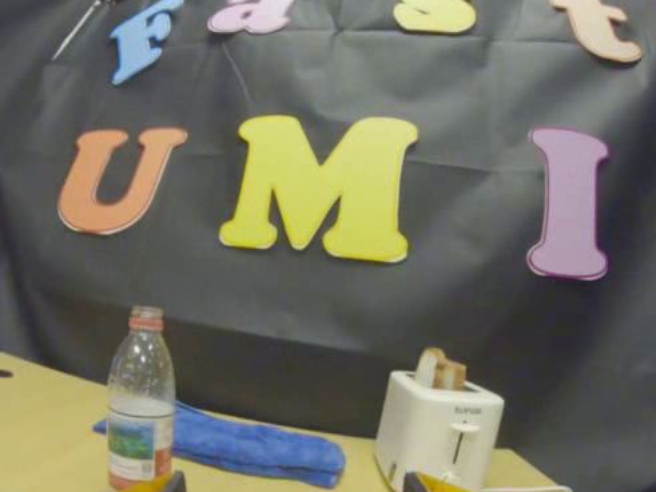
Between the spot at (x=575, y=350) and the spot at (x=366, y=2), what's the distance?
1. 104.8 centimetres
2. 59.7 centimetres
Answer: 1
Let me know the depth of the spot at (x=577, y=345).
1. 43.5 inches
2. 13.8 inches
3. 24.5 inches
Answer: 3
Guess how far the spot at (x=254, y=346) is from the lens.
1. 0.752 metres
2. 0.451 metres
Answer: 1
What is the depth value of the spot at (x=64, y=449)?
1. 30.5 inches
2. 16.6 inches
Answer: 2
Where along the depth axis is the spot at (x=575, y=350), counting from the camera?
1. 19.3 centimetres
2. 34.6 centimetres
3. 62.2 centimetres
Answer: 3
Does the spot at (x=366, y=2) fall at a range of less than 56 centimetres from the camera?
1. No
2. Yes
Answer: 1
